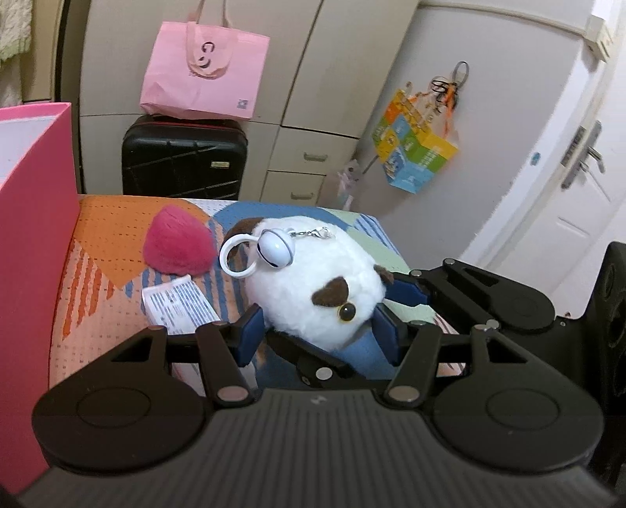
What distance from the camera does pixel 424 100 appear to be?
2.319ft

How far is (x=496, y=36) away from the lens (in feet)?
1.721

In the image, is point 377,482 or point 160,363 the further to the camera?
point 160,363

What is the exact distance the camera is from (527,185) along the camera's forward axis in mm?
552

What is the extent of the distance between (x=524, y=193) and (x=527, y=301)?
0.595 m

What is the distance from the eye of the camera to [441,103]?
68.7 cm

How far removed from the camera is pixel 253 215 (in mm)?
299

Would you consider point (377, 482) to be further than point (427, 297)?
No

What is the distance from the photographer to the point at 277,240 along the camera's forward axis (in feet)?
0.467

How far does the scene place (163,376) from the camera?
6.2 cm

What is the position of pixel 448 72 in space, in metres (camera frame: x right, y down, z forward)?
(0.391, -0.505, 0.699)

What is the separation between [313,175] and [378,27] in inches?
24.68

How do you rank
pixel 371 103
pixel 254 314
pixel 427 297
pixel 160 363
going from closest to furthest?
pixel 160 363 → pixel 254 314 → pixel 427 297 → pixel 371 103

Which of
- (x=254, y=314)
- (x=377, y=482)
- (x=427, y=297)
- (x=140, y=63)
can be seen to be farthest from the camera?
(x=140, y=63)

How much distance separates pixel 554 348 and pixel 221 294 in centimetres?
22.0

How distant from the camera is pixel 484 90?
593 mm

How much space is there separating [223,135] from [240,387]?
750 mm

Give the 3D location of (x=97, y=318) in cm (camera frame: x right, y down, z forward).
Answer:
(-15.0, 5.2, 15.5)

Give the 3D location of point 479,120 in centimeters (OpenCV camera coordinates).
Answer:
(41.5, -31.2, 61.7)

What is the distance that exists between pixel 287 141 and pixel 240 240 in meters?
0.918

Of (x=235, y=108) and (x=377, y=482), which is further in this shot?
(x=235, y=108)

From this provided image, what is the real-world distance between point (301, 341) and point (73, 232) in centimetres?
22.2

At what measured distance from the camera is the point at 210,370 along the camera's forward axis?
0.070m
